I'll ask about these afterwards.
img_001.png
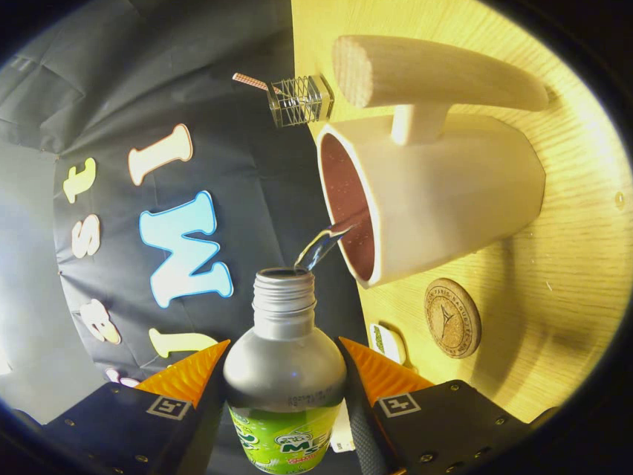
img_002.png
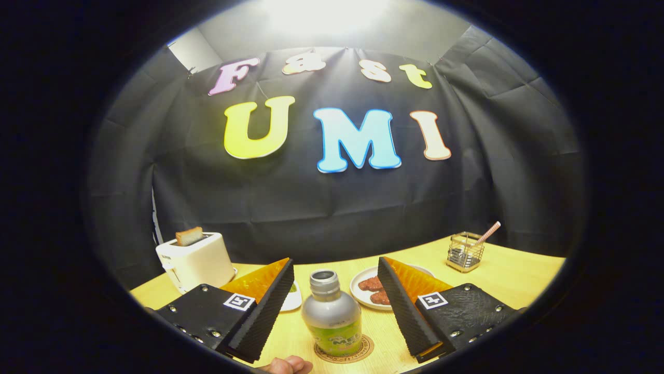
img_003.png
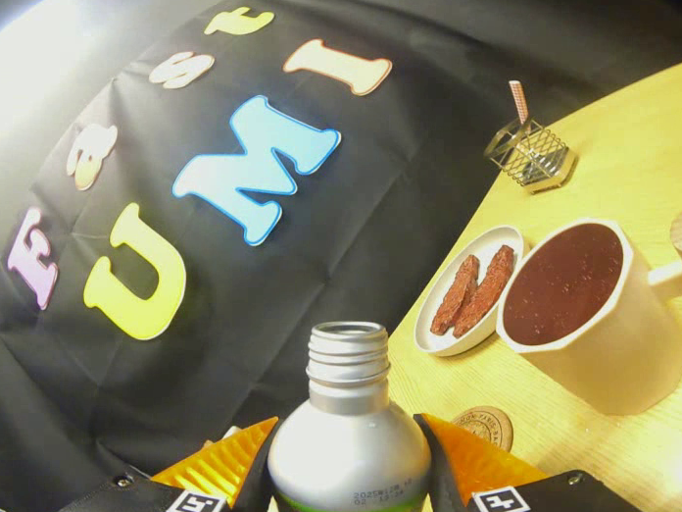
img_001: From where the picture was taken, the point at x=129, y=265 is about 62.2 cm away.
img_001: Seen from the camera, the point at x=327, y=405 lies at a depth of 8.9 cm.
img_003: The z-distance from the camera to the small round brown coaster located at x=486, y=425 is 18.1 cm.
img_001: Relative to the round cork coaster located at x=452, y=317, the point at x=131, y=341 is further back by 43.9 cm.
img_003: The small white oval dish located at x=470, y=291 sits 36.7 cm from the camera.
